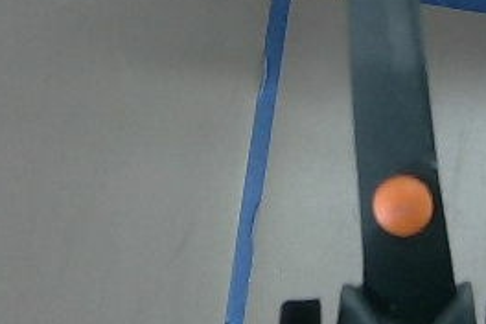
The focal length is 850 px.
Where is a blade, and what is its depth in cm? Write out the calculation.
Location: (407, 267)
Edge pixels: (349, 28), (419, 19)
Span in the image = √((419 - 349)² + (28 - 19)²) = 71 px
Physical span ≈ 1.3 cm
Depth = focal length × physical span / span in the image = 850 × 1.3 / 71 = 15.6 cm
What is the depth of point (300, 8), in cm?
43.8
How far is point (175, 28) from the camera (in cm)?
43.6
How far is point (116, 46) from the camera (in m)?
0.43
